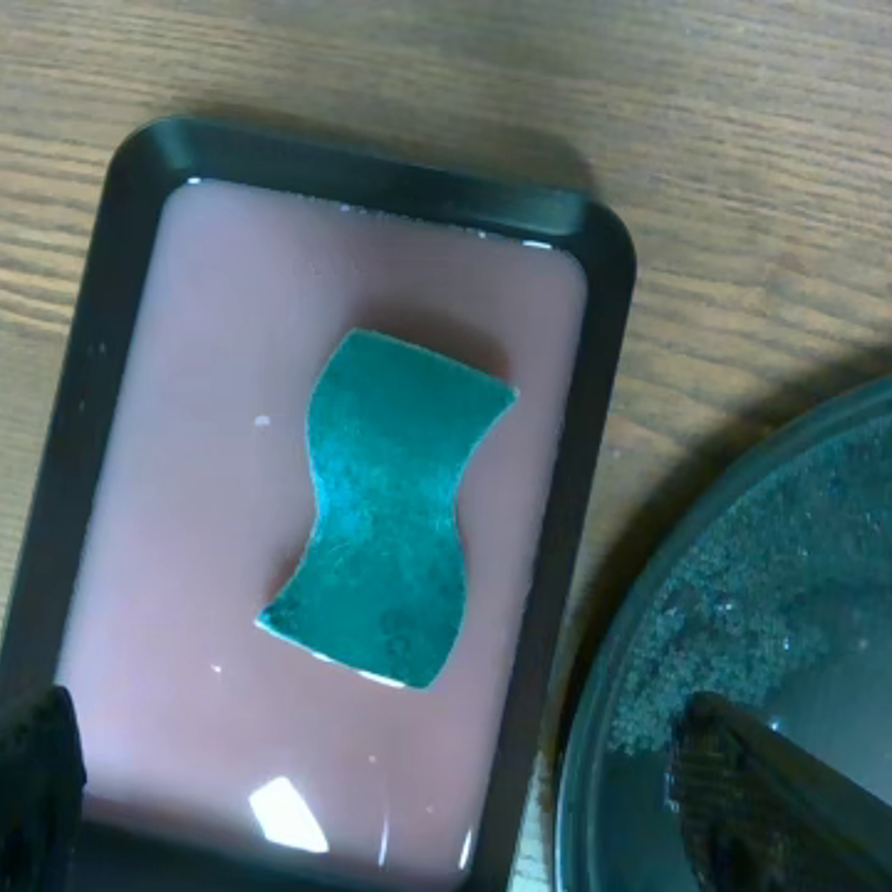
Q1. lateral delta fingertips to the small reddish-brown tray at pixel (x=85, y=499)
Use cm. Roughly is fine. Spell it out.
A1. eleven centimetres left

Q2. Is the large black tray at pixel (x=563, y=496) rightward of where the gripper currently is?
A2. yes

Q3. Tell me the distance from the viewpoint to the large black tray at pixel (x=563, y=496). Use cm. Roughly is fine. Spell it out.
A3. thirty centimetres

Q4. Estimate the straight-line distance from the gripper tips to the teal sponge at pixel (x=392, y=506). Use cm. Roughly is fine. Spell it out.
A4. nineteen centimetres

